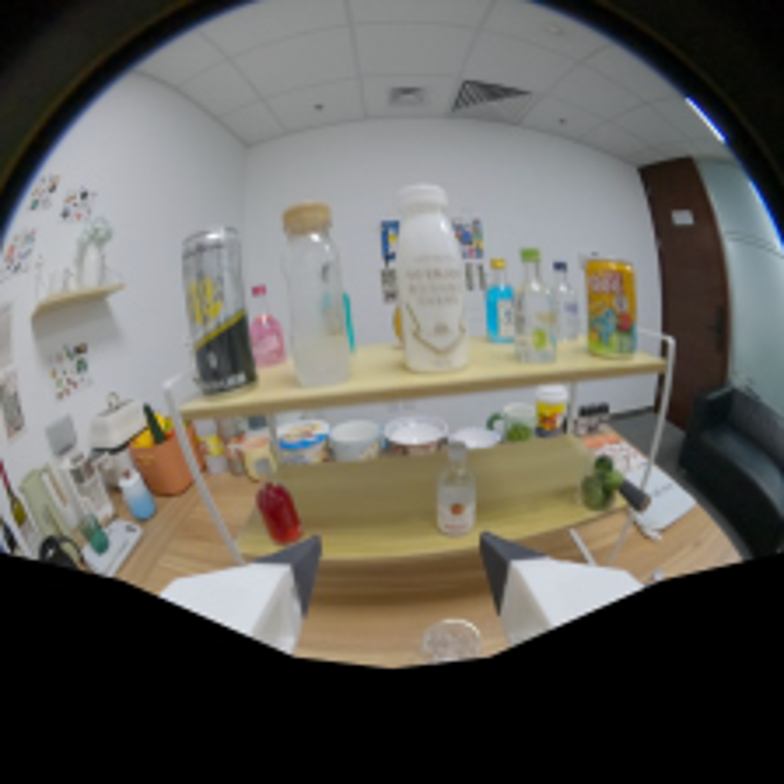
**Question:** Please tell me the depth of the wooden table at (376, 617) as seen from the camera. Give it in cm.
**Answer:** 33.5

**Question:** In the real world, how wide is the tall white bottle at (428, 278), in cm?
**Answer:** 5.0

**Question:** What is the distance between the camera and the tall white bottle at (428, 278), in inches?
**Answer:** 8.2

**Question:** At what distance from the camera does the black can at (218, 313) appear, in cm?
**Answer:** 20.9

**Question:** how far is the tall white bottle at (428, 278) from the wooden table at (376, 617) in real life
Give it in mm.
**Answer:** 412

